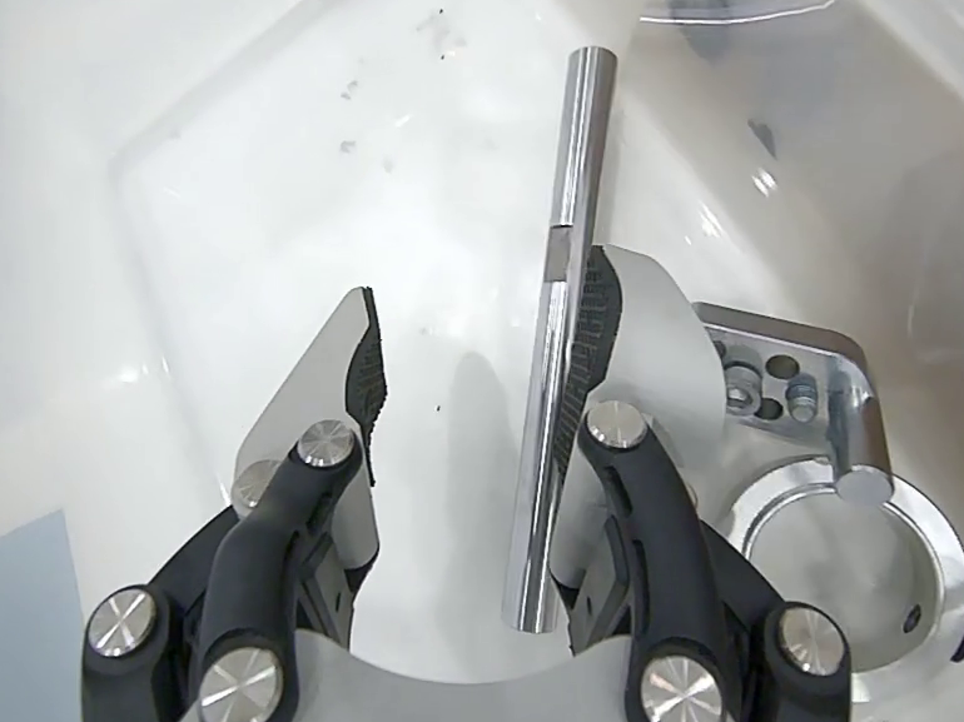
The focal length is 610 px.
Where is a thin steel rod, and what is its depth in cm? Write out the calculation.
Location: (576, 193)
Edges: (527, 632), (592, 46)
Span in pixels = √((592 - 527)² + (632 - 46)²) = 590 px
Actual span ≈ 15.3 cm
Distance from the camera = focal length · actual span / span in pixels = 610 · 15.3 / 590 = 15.8 cm
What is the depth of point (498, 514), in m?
0.16
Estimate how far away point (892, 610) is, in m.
0.13
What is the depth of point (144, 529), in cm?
20.1
